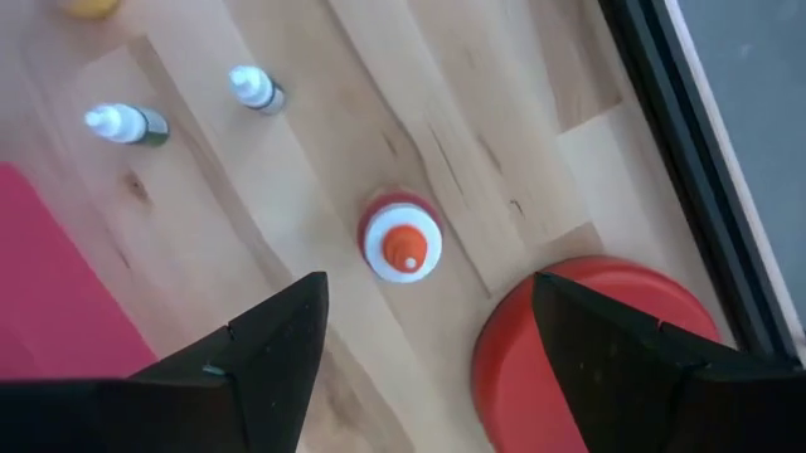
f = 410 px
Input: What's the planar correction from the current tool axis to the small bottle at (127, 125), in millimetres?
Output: The gripper should go 137 mm left and 34 mm up.
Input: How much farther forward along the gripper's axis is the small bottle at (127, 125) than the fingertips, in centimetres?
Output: The small bottle at (127, 125) is 9.6 cm ahead.
